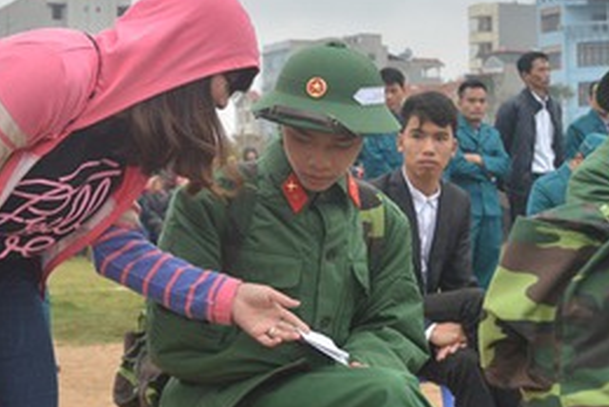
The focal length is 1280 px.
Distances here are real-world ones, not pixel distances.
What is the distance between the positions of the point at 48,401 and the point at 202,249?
0.64 m

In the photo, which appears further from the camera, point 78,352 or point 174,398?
point 78,352

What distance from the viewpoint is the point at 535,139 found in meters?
9.60

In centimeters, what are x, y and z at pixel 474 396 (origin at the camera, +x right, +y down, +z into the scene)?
(67, 76, 516)

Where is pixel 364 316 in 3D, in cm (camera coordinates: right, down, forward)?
(18, 35, 394)

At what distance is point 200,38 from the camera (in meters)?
3.11

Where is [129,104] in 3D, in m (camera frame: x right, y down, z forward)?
(-0.43, -0.24, 3.09)

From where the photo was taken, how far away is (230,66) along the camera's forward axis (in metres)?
3.17

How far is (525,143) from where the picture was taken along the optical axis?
31.4 feet

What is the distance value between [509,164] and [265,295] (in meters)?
6.11

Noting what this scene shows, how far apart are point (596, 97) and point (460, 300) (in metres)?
0.98

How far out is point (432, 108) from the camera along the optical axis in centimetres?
579

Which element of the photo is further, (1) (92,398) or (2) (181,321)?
(1) (92,398)

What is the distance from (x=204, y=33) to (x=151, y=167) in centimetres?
41

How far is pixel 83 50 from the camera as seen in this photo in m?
3.10

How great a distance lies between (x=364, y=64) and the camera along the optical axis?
3843 millimetres

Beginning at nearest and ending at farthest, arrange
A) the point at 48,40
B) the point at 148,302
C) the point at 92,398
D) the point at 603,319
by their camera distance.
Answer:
1. the point at 603,319
2. the point at 48,40
3. the point at 148,302
4. the point at 92,398

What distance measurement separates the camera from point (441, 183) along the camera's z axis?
5864 millimetres

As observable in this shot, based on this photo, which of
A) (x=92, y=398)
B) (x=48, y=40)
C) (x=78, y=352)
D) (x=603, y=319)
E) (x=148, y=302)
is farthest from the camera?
(x=78, y=352)

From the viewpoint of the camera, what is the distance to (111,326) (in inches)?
507

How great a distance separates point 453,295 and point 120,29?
2537 millimetres

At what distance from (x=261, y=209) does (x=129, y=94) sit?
814 mm

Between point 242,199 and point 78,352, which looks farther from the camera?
point 78,352
